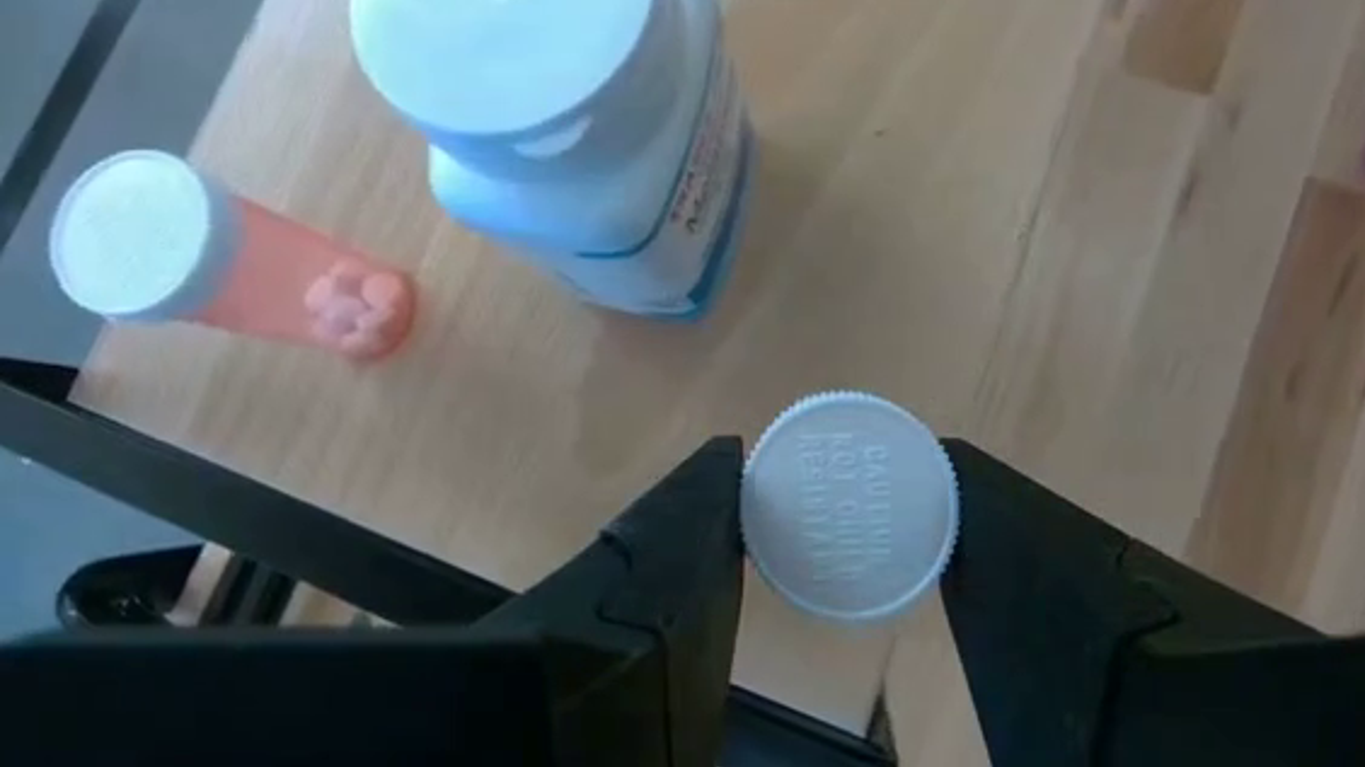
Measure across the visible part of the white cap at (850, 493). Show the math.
Real size ≈ 2.6 cm
Opposite edges: (850, 393), (850, 623)
Size in pixels = 623 - 393 = 230 px
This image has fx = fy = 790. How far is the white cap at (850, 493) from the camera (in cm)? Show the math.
Distance = focal length × real size / size in pixels = 790 × 2.6 / 230 = 8.9 cm
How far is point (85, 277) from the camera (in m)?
0.12
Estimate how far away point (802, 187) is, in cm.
17.2
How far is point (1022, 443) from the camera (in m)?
0.30
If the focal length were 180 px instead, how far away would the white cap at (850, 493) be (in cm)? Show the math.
Distance = focal length × real size / size in pixels = 180 × 2.6 / 230 = 2.0 cm
